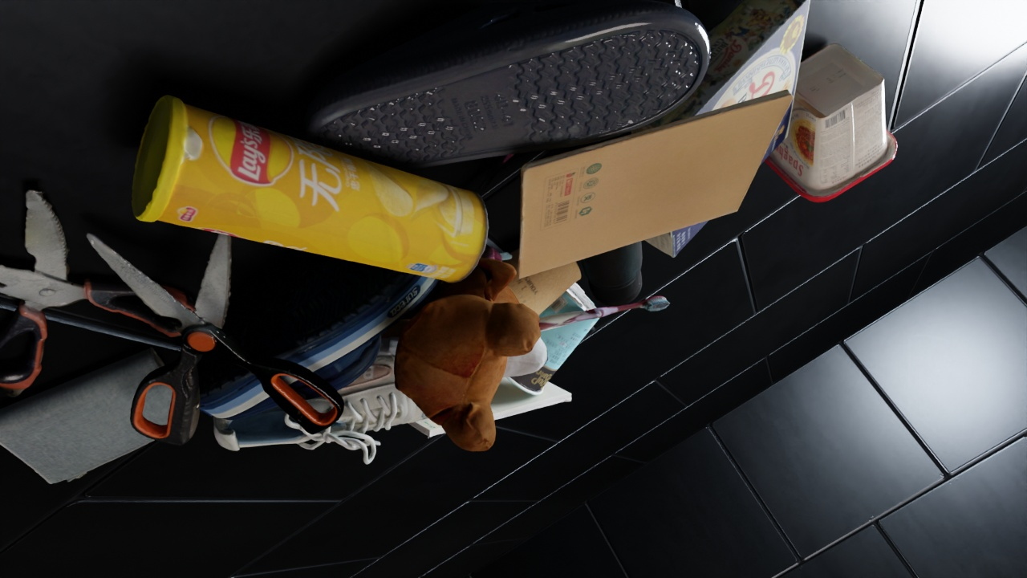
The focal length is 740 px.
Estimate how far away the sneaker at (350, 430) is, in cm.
68.3
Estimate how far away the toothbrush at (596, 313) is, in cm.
81.5
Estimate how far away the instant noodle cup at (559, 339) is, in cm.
87.0
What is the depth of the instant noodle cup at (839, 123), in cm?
77.3
